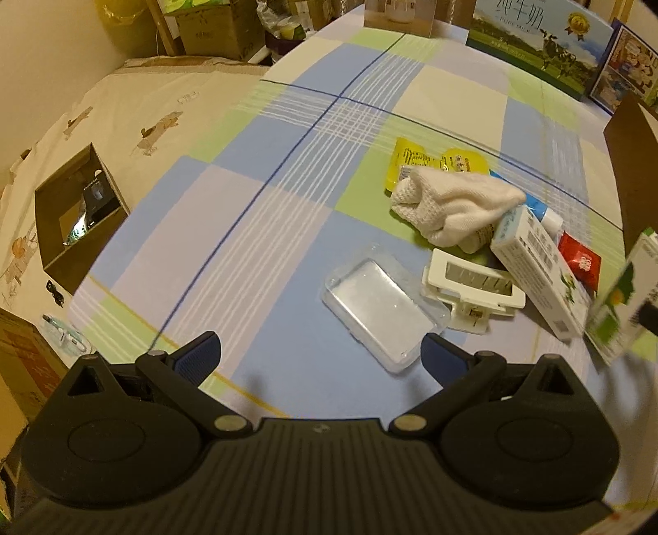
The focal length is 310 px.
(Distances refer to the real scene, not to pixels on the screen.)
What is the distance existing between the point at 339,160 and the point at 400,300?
0.522 feet

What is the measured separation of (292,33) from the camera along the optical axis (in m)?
0.863

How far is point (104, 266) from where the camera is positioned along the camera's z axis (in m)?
0.256

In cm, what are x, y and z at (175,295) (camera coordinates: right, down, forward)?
(-12.6, 2.9, 24.2)

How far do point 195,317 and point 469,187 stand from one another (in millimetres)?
238

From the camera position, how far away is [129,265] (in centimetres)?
25.6

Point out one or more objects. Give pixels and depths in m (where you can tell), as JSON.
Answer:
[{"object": "white clip", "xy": [473, 290], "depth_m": 0.210}, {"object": "red sachet", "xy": [580, 259], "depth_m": 0.229}, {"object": "folded white cloth", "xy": [452, 206], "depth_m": 0.213}, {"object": "clear plastic case", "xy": [381, 307]}, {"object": "desk", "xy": [255, 231], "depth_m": 0.269}]

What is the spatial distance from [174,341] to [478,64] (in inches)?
24.33

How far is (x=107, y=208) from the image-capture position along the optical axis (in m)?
0.553

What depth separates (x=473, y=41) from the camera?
44.1cm

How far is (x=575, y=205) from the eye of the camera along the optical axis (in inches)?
11.14

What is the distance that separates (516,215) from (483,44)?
0.499 m

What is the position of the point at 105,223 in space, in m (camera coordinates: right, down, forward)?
(-0.406, -0.071, 0.470)

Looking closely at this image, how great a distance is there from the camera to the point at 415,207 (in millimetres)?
247

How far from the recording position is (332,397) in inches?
8.07

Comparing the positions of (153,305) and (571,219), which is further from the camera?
(571,219)

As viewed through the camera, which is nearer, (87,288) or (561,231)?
(87,288)

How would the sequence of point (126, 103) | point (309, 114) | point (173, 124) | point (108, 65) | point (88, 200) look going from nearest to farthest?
1. point (309, 114)
2. point (88, 200)
3. point (173, 124)
4. point (126, 103)
5. point (108, 65)
